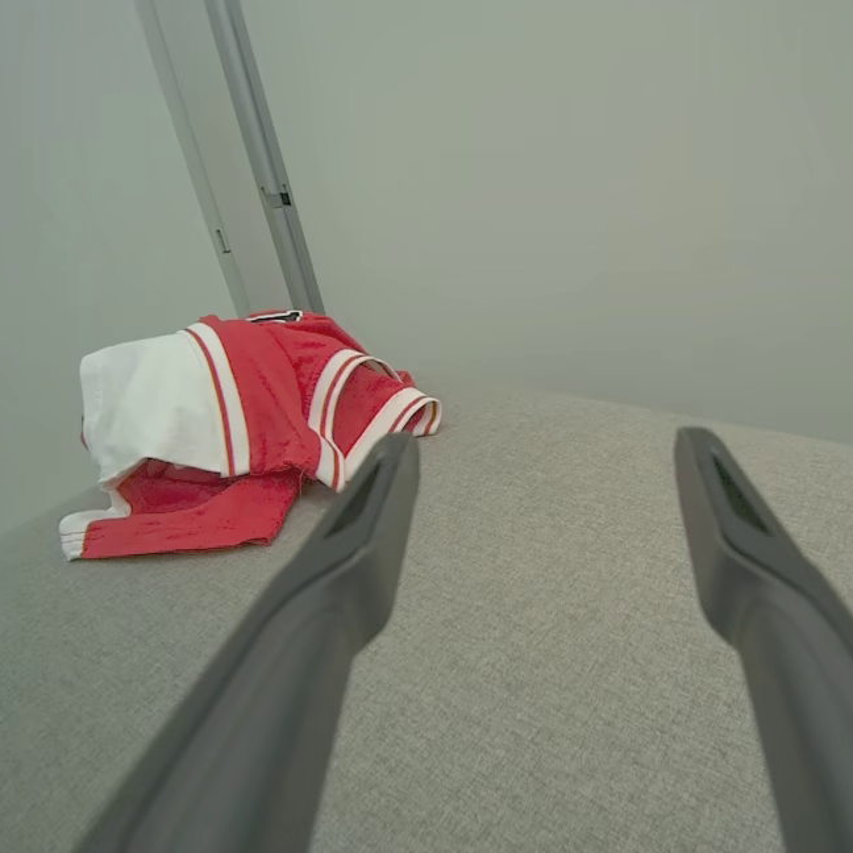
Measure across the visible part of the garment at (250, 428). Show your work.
Real span ≈ 23.0 cm
Endpoints: (83, 443), (441, 412)
Apparent span = √((441 - 83)² + (443 - 412)²) = 359 px
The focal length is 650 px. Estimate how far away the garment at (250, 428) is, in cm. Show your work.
Depth = focal length × real span / apparent span = 650 × 23.0 / 359 = 41.6 cm
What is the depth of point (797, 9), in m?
0.530
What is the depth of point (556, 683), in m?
0.259
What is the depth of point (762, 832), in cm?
19.9
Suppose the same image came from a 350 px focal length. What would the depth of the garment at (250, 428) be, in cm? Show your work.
Depth = focal length × real span / apparent span = 350 × 23.0 / 359 = 22.4 cm
